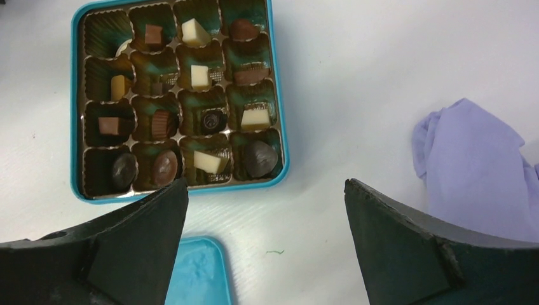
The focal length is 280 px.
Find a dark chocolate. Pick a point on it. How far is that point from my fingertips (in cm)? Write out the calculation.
Where the fingertips would meet: at (265, 184), depth ≈ 15.0 cm
Dark chocolate: at (260, 158), depth ≈ 24.1 cm
Ahead = object depth - fingertip depth = 24.1 - 15.0 = 9.1 cm
Right of the fingertips ≈ -0.5 cm
Down from the fingertips ≈ -1.2 cm
Distance = sqrt(ahead^2 + right^2 + down^2) = sqrt(9.1^2 + (-0.5)^2 + (-1.2)^2) = 9.2 cm
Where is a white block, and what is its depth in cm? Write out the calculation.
Location: (197, 37)
Edge pixels: (183, 23), (203, 45)
Size in the image = sqrt((203 - 183)^2 + (45 - 23)^2) = 30 px
Real size ≈ 2.7 cm
Distance = focal length * real size / size in the image = 280 * 2.7 / 30 = 25.2 cm
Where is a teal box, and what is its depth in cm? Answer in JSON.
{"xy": [111, 50], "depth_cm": 27.9}
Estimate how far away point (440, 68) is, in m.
0.272
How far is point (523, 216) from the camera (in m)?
0.164
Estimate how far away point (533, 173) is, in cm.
19.1
